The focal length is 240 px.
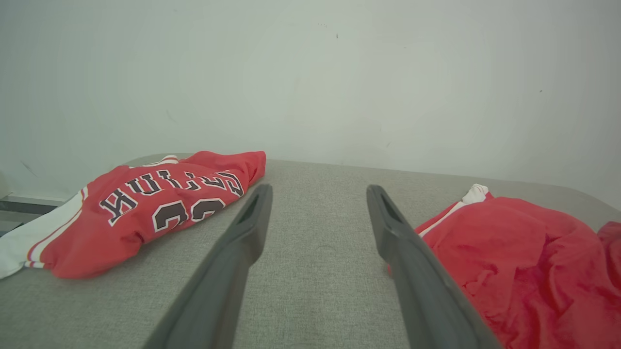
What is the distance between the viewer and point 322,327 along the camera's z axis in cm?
18.7

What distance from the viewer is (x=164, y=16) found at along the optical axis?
510 millimetres

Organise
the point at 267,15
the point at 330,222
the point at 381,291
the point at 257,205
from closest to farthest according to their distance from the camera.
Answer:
1. the point at 257,205
2. the point at 381,291
3. the point at 330,222
4. the point at 267,15

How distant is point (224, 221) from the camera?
28.1 cm

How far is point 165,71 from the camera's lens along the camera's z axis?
1.826 feet

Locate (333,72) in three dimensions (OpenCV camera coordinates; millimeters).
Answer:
(56, -231, 571)

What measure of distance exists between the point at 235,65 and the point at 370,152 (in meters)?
0.413

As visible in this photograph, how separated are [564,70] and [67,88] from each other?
1.289 metres

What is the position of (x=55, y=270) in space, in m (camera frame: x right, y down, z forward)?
(-0.225, 0.091, 0.195)

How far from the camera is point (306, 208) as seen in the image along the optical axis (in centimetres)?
31.6

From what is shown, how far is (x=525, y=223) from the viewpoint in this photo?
0.869 feet

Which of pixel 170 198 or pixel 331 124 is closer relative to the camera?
pixel 170 198

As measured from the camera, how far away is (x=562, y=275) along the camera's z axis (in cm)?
22.7

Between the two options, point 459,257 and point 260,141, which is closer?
point 459,257

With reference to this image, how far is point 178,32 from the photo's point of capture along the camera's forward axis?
0.524 m

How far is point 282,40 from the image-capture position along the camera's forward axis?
0.540 m

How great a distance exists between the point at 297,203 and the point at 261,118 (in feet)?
1.159

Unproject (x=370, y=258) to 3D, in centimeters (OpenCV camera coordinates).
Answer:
(6.4, 9.6, 25.0)

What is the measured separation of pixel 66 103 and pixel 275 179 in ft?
2.061

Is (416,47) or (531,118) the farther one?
(531,118)

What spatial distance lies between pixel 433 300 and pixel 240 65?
60.4 centimetres

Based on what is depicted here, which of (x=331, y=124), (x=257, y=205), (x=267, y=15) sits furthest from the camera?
(x=331, y=124)
